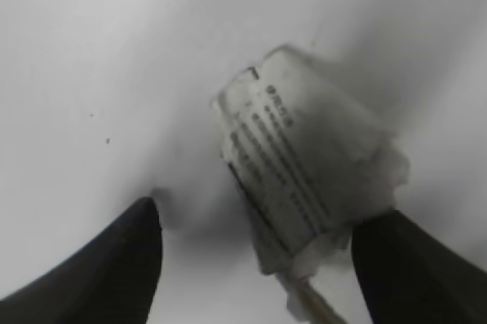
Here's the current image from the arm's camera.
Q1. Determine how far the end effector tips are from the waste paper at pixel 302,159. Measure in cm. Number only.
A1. 3.5

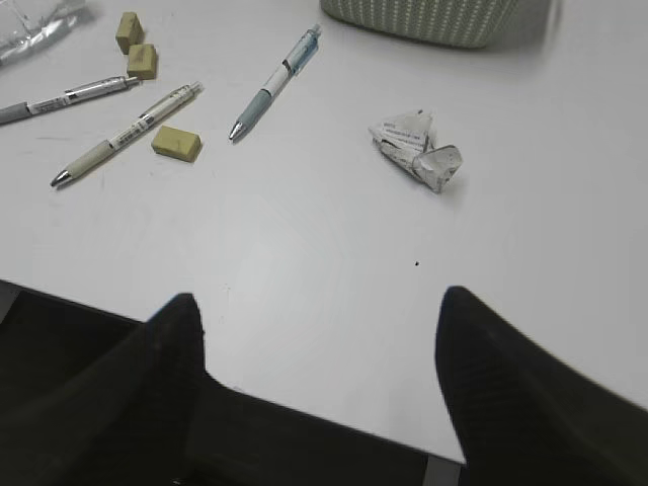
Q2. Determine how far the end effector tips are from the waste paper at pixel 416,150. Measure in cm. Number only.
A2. 28.2

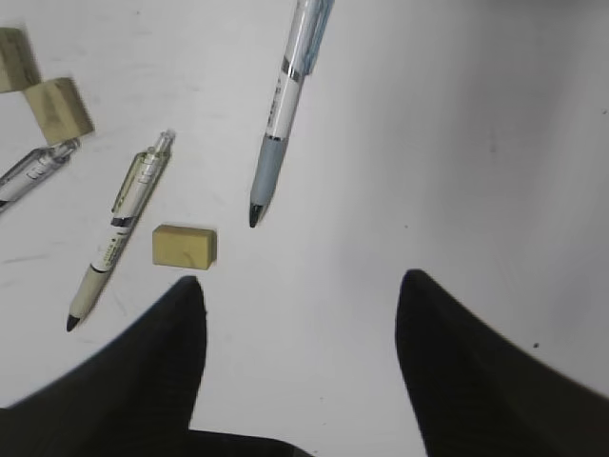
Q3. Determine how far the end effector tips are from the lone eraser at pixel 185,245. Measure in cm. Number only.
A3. 15.9

